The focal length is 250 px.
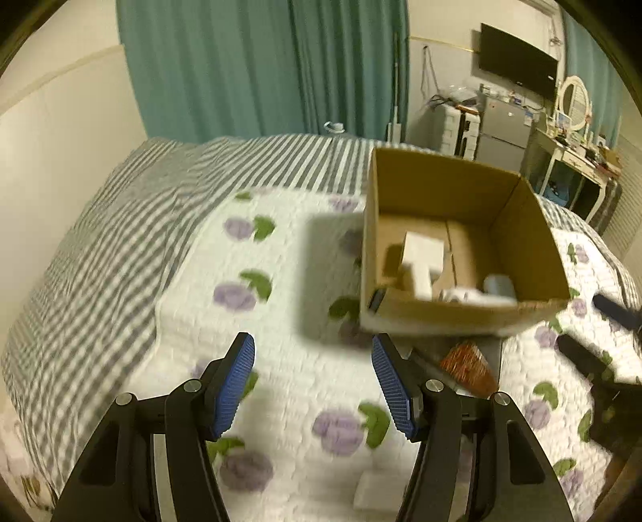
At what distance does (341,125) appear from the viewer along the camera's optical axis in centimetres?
136.8

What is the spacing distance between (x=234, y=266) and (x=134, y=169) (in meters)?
0.600

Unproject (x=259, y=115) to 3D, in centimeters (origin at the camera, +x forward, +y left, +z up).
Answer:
(131.2, 33.2, 101.6)

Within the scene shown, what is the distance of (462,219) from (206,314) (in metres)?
0.365

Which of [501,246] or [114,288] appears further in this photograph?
[501,246]

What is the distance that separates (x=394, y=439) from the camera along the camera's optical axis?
18.4cm

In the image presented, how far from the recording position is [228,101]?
1014 mm

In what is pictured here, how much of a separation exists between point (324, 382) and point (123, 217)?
36.2 centimetres

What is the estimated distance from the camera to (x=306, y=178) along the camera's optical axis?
0.398 meters

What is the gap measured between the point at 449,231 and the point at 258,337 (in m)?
0.289

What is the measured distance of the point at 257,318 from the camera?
25.1 cm

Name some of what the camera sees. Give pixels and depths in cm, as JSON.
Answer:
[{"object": "pale blue earbud case", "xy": [500, 285], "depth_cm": 24.6}, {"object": "grey checked bed", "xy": [120, 225], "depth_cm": 28.1}, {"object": "white charger block", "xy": [421, 257], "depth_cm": 26.1}, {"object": "open cardboard box", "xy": [462, 189], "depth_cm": 26.7}, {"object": "quilt", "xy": [281, 305], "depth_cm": 26.5}, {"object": "red-brown patterned box", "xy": [468, 368], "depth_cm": 19.2}]

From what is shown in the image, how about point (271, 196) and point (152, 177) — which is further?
point (152, 177)

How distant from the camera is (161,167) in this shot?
493 millimetres

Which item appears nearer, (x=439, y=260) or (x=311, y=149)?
(x=439, y=260)

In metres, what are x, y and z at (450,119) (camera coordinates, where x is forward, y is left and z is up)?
(1.186, -0.910, 1.020)

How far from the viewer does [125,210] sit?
30.1 cm

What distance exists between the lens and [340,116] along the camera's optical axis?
73.02 inches
